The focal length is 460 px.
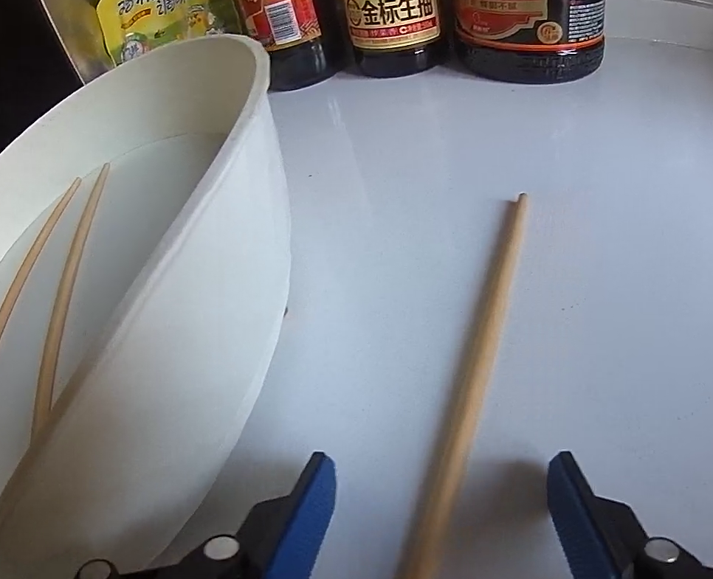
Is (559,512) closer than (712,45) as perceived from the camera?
Yes

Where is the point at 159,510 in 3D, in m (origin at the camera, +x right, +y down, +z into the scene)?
(-0.055, 0.055, 0.101)

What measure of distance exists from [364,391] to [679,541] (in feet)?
0.357

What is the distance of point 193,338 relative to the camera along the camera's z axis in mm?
97

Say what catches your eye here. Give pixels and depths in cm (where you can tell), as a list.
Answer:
- single wooden chopstick (480,370): 13.8 cm
- yellow seasoning pouch (162,1)
- white tub (221,267): 10.3 cm

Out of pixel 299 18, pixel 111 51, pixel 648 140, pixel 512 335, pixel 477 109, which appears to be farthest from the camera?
pixel 111 51

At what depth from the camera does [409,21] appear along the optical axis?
248 millimetres

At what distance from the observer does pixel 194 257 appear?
0.091 meters

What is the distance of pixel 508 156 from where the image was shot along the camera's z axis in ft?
0.662

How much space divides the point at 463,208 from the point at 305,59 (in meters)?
0.182

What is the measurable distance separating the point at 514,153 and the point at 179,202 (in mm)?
160

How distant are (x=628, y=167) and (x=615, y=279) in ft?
0.240

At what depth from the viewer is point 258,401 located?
0.153m

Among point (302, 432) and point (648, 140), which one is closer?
point (302, 432)

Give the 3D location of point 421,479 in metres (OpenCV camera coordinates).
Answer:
(0.018, 0.055, 0.122)

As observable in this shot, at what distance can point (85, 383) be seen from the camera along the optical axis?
70 mm

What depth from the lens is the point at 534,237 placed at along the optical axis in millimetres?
166

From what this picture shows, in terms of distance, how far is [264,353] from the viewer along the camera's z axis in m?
0.139
